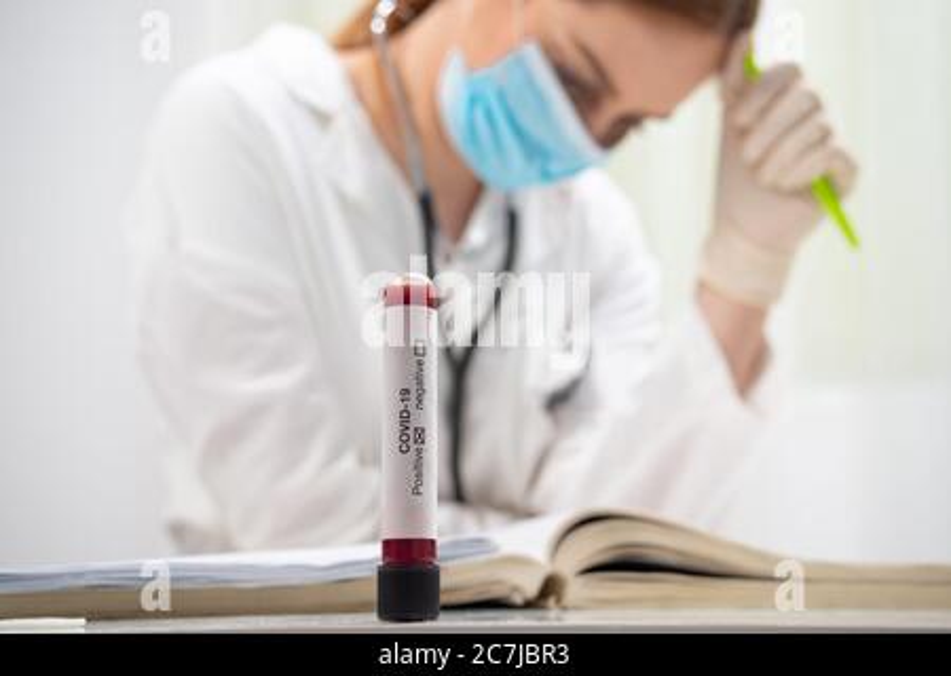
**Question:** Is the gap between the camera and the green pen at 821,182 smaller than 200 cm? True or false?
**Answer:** True.

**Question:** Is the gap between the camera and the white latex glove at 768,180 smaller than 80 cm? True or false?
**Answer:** False.

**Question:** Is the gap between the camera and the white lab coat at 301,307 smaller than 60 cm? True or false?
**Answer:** False.

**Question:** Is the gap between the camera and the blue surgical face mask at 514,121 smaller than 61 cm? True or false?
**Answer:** False.

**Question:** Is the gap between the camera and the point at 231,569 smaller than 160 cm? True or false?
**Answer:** True.

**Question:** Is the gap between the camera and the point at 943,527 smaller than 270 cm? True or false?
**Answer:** True.

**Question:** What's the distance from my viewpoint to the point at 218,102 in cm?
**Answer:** Around 105.0 cm.

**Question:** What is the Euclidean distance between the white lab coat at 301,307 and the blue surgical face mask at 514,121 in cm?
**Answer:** Around 16.9 cm.

